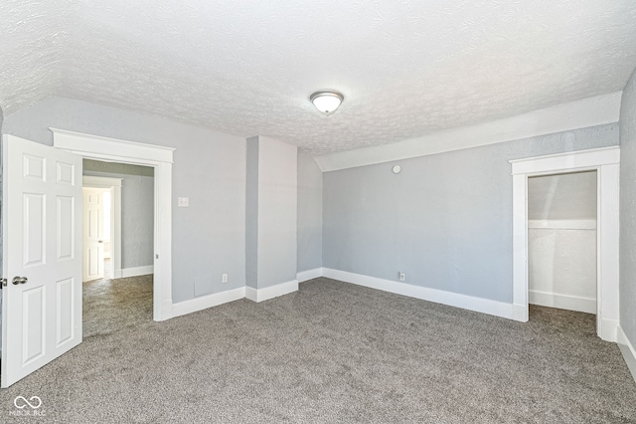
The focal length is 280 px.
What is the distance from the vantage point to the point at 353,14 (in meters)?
1.70

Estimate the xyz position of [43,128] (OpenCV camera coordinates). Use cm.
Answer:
(-273, -82, 281)

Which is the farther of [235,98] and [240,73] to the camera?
[235,98]

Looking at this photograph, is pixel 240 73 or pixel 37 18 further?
pixel 240 73

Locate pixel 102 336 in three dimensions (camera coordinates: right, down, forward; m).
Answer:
(-2.39, 1.38, 3.14)

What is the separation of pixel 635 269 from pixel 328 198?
4480 mm

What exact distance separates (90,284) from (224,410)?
196 inches

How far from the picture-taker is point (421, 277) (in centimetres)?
463

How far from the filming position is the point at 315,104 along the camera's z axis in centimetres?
287

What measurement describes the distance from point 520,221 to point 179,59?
13.7 ft

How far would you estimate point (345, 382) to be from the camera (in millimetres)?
2365

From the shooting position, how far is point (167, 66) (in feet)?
7.52

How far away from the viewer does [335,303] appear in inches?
172

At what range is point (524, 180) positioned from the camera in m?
3.65

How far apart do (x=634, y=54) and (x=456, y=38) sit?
1.48 meters

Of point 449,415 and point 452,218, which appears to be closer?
point 449,415

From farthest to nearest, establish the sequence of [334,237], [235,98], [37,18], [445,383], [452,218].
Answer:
[334,237], [452,218], [235,98], [445,383], [37,18]

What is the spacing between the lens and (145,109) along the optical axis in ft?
10.8

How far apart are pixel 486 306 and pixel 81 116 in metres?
5.48

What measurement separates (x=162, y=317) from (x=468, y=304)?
4.21 m

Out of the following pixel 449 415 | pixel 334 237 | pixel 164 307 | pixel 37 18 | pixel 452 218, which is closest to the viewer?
pixel 37 18

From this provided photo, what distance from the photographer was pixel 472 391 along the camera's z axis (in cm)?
224

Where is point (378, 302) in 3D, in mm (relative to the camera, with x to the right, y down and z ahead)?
(941, 1408, 4430)
